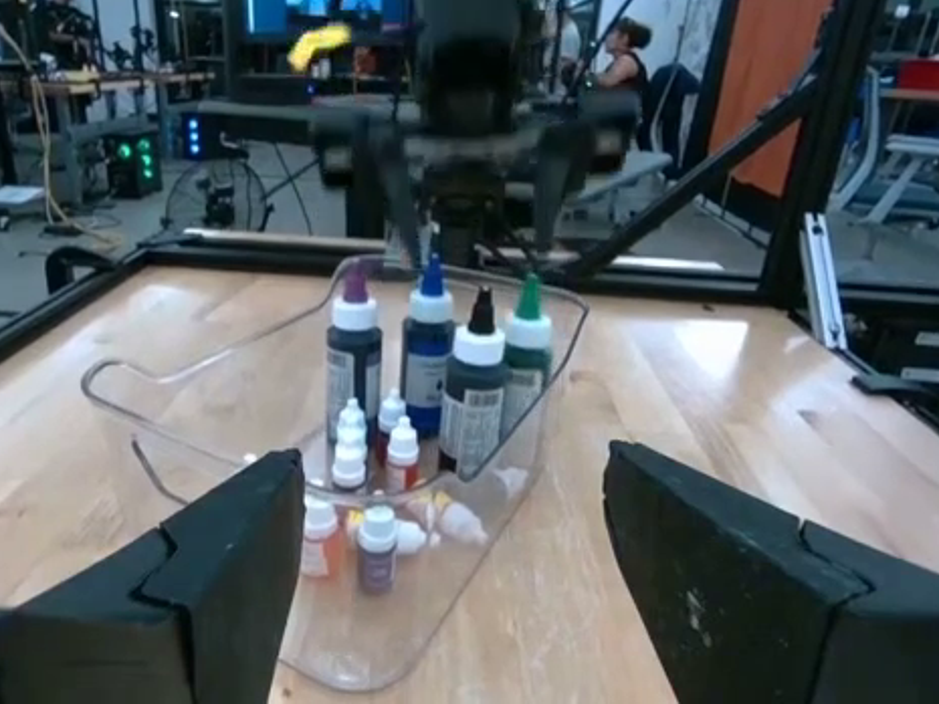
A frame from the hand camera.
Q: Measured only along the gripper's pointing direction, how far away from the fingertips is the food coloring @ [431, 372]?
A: That'd be 24.9 cm.
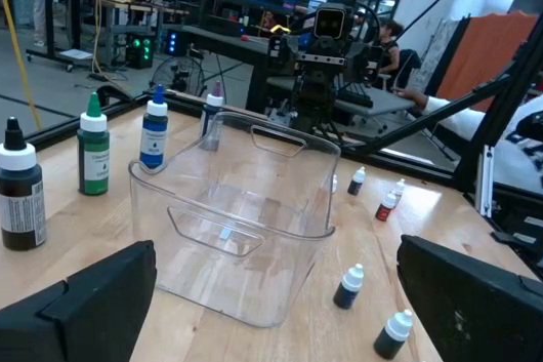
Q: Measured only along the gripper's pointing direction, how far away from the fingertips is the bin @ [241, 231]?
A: That'd be 11.5 cm.
